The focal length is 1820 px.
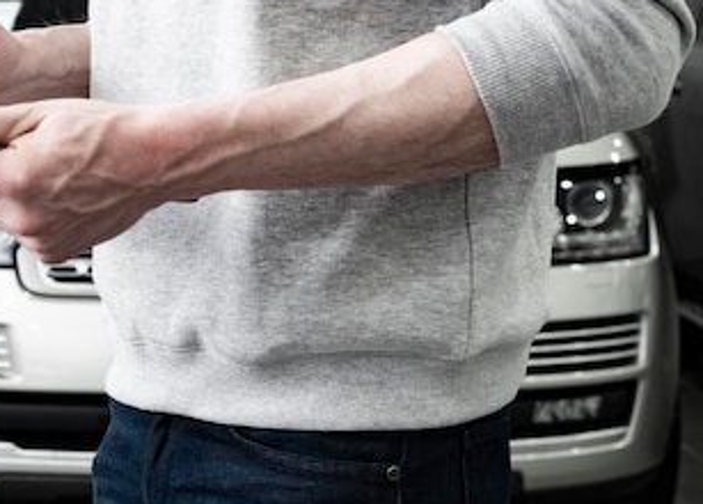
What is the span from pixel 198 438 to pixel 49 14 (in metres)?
3.29

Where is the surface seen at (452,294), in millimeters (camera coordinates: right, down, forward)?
(66, 28, 1213)

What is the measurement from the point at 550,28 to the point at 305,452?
1.08 feet

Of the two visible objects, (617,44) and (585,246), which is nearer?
(617,44)

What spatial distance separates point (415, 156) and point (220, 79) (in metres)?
0.19

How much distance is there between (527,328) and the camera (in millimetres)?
1299

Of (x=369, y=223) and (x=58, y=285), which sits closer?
(x=369, y=223)

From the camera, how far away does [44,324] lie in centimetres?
362

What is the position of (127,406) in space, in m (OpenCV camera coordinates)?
(-0.16, 0.11, 1.32)

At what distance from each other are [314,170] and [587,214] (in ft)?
9.53

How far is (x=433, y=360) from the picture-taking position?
1225mm

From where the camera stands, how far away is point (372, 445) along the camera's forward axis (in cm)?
121

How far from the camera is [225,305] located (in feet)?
4.03

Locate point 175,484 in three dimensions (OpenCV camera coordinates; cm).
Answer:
(-12, 16, 125)

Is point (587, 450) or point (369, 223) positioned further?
point (587, 450)

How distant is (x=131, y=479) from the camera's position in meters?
1.31

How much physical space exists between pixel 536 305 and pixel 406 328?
14 centimetres

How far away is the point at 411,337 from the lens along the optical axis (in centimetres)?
121

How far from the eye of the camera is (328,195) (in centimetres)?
121

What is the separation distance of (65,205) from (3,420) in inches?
104

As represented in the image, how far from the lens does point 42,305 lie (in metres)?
3.64
